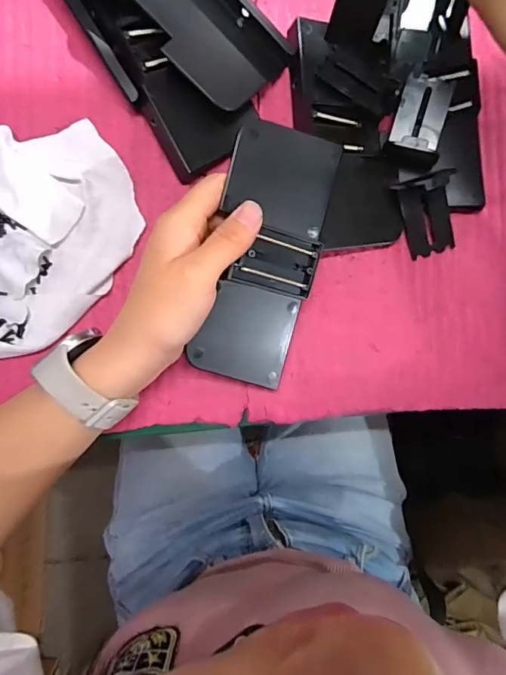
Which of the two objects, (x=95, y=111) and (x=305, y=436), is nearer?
(x=95, y=111)

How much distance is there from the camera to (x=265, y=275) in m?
0.293

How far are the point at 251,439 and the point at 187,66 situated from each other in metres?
0.484

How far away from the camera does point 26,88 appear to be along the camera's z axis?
32.8cm

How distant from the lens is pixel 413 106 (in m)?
0.328

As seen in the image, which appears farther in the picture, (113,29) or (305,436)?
(305,436)

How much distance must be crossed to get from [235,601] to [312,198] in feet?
0.923

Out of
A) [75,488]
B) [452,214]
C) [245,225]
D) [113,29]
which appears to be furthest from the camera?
[75,488]

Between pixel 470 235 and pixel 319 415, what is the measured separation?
7.02 inches

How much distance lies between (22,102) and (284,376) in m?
0.270

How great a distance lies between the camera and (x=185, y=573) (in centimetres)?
46.5

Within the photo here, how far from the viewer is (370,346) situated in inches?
13.36

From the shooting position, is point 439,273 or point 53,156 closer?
point 53,156

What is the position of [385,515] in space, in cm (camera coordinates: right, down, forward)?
(15.7, 21.1, 54.6)

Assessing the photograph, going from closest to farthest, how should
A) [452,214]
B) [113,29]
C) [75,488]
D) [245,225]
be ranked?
[245,225] → [113,29] → [452,214] → [75,488]

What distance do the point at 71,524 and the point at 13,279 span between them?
909 mm

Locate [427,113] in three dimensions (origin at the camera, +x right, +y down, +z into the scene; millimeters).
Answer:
(125, -160, 328)

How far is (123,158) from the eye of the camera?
329mm

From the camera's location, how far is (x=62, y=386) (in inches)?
10.23

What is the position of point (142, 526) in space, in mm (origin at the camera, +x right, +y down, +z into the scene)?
(-125, 213, 518)

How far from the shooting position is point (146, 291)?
0.843 ft

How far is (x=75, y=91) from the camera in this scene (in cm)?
33.1

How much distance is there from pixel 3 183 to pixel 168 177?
0.109 metres
